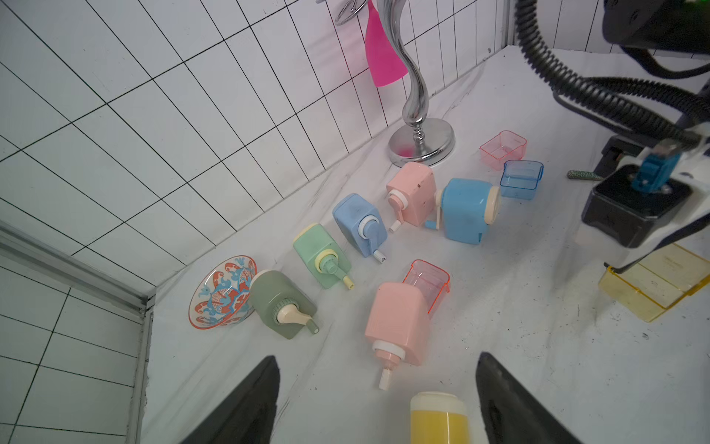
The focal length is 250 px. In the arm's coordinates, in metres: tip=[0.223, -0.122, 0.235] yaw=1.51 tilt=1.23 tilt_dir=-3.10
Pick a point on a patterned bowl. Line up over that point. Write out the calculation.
Patterned bowl: at (220, 306)
Spot straight below the gripper: (420, 418)
Offset right in the picture ≈ -0.326 m
Offset up in the picture ≈ 0.167 m
Picture right, in the arm's axes = (cos(yaw), sin(yaw)) = (cos(1.51), sin(1.51)) = (0.061, 0.998)
Picture up, in the arm's axes = (-sin(yaw), cos(yaw)) = (-0.998, 0.061)
Move = offset right * picture right + offset up * picture up = -0.326 * (0.061, 0.998) + 0.167 * (-0.998, 0.061) = (-0.187, -0.315) m
Goal = tip + move = (0.223, -0.122) + (-0.187, -0.315) = (0.036, -0.437) m
Length of the move = sqrt((-0.187)^2 + (-0.315)^2) = 0.366 m
Lined up before the move (within 0.02 m)? 0.366 >= 0.02, so no
